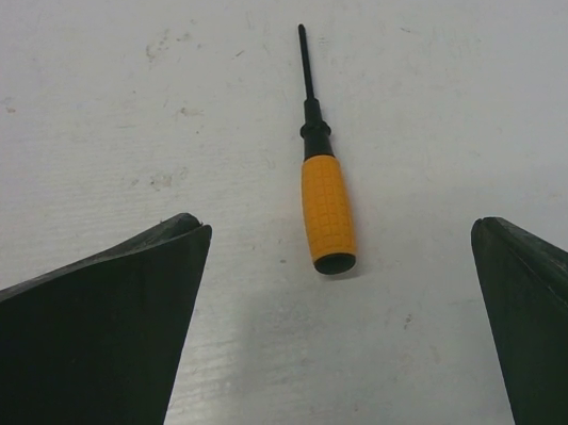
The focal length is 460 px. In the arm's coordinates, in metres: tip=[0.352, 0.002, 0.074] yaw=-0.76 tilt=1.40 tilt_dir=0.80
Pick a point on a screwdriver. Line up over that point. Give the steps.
Screwdriver: pixel (324, 198)
Spot straight below the gripper: (333, 288)
Gap right in the picture: about -0.005 m
Gap up in the picture: about 0.035 m
Picture right, in the arm's axes = (cos(yaw), sin(yaw)) = (cos(-0.76), sin(-0.76)) = (0.725, -0.689)
Picture up, in the arm's axes = (-sin(yaw), cos(yaw)) = (0.689, 0.725)
Move = gap right * picture right + gap up * picture up = -0.005 * (0.725, -0.689) + 0.035 * (0.689, 0.725) = (0.020, 0.029) m
New position = tip + move = (0.352, 0.002) + (0.020, 0.029) = (0.372, 0.031) m
Length of the move = sqrt(0.020^2 + 0.029^2) = 0.035 m
Lined up to begin with (within 0.02 m)? 0.035 >= 0.02, so no
